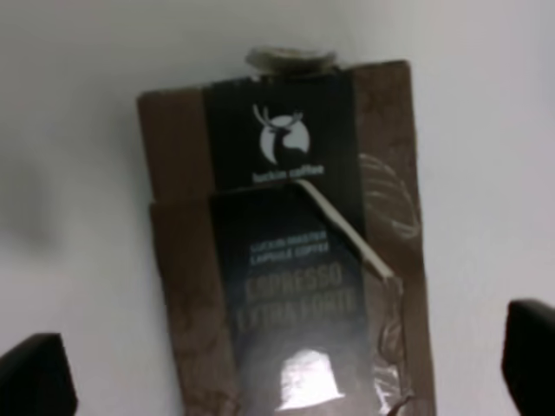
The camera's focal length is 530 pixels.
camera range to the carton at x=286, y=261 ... 13 cm
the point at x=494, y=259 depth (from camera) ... 16 cm
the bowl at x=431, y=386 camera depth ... not in view
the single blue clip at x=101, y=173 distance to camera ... not in frame
